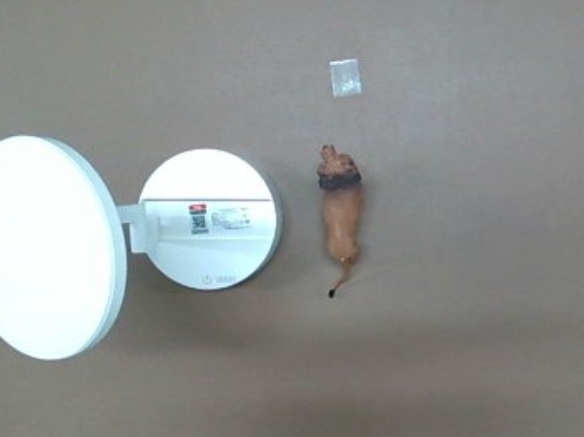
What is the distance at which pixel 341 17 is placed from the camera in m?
0.554

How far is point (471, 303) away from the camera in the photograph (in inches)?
21.65

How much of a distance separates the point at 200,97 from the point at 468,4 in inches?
9.53

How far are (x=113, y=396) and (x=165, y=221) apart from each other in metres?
0.174

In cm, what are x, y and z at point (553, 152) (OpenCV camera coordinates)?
(22.3, -5.7, 53.5)

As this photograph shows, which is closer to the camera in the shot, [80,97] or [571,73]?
[571,73]

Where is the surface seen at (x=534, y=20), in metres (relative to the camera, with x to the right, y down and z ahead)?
(0.205, -0.167, 0.532)

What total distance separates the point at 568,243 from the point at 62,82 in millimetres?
463

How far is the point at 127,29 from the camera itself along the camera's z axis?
1.904 ft

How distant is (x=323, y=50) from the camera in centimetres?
55.8

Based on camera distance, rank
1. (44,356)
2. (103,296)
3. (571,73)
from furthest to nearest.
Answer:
(571,73)
(44,356)
(103,296)

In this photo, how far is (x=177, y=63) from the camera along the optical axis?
1.890 feet

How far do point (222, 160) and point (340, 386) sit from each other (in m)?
0.223

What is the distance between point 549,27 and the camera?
0.530 metres

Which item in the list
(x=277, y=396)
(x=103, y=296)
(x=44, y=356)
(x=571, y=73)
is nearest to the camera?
(x=103, y=296)

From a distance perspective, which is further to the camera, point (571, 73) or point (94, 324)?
point (571, 73)

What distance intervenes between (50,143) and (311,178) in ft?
0.880

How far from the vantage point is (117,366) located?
1.960ft

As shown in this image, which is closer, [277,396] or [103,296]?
[103,296]

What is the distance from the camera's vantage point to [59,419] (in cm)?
60.8

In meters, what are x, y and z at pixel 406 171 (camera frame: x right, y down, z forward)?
(0.100, -0.040, 0.553)

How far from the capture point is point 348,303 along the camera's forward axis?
1.854 ft

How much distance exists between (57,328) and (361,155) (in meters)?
0.303
